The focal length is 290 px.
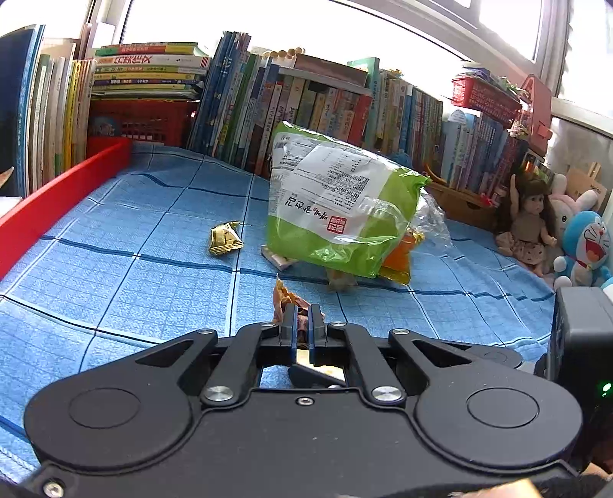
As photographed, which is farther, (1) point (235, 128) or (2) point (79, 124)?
(1) point (235, 128)

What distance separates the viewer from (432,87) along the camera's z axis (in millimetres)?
706

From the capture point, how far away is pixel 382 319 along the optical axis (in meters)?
0.285

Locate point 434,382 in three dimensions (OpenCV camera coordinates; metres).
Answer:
(0.033, 0.036, 0.061)

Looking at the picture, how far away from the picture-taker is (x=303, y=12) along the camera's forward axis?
587 millimetres

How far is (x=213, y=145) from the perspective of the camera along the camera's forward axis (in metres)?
0.532

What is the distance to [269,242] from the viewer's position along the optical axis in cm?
33.0

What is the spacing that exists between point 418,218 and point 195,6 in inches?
30.87

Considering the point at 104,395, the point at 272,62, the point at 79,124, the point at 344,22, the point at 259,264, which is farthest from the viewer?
the point at 344,22

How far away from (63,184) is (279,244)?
293 mm

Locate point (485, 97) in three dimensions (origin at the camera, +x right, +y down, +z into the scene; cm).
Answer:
(49.9, -39.7, 59.8)

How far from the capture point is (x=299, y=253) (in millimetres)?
308

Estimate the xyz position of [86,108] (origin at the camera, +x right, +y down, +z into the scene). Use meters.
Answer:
(-0.412, -0.253, 0.378)

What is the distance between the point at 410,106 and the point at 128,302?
69.0 centimetres

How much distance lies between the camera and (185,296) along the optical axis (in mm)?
240

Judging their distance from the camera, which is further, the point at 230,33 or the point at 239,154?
the point at 239,154

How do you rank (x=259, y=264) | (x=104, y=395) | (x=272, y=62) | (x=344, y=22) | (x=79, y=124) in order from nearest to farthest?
(x=104, y=395) → (x=259, y=264) → (x=79, y=124) → (x=272, y=62) → (x=344, y=22)

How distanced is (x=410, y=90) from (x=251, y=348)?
70.5 cm

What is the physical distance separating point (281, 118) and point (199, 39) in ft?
1.240

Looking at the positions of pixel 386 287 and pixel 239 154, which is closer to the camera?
pixel 386 287

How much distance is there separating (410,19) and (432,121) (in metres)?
0.314

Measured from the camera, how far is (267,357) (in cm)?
9.4

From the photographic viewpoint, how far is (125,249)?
0.873 ft
